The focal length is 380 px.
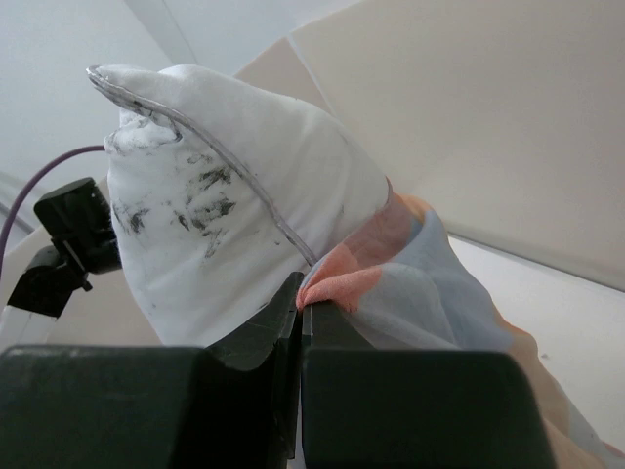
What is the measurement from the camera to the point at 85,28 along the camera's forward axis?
5.262 feet

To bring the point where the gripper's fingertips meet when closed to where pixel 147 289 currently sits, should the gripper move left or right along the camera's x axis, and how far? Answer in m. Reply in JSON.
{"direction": "left", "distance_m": 0.073}

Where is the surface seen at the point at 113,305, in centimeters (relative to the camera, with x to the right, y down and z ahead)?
(-43.8, 15.5, 80.2)

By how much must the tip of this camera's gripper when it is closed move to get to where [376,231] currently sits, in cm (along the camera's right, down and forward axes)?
(2.9, -1.9, 1.0)

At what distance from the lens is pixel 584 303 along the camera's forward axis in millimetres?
636

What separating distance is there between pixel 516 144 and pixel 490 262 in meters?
0.316

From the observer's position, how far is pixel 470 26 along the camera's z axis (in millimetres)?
482

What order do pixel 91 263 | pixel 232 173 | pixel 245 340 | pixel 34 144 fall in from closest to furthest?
pixel 245 340 < pixel 232 173 < pixel 91 263 < pixel 34 144

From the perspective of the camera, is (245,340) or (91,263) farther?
(91,263)

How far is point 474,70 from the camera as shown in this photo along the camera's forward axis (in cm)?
52.6

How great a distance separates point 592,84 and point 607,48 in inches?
1.70

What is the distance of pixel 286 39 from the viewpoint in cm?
83.5

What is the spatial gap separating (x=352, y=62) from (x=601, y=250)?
1.750ft

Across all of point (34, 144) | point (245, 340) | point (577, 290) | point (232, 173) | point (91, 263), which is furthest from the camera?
point (34, 144)

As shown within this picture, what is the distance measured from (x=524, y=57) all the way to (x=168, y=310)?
19.20 inches

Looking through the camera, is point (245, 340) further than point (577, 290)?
No

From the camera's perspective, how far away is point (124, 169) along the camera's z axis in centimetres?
16.4

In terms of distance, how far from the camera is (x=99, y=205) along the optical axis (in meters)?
0.454

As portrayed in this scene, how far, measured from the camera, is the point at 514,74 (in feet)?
1.582

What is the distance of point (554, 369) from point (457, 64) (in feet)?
1.576

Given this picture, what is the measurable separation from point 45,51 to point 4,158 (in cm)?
47.9

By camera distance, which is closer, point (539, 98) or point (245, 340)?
point (245, 340)

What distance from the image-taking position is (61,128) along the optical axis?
5.427 ft

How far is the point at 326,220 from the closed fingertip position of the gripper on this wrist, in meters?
0.029

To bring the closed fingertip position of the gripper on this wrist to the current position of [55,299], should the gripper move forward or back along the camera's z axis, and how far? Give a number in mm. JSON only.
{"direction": "forward", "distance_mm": 311}

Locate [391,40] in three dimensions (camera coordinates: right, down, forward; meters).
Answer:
(0.111, -0.303, 0.605)

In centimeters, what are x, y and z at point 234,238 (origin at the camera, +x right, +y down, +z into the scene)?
(-3.7, 0.3, 16.4)
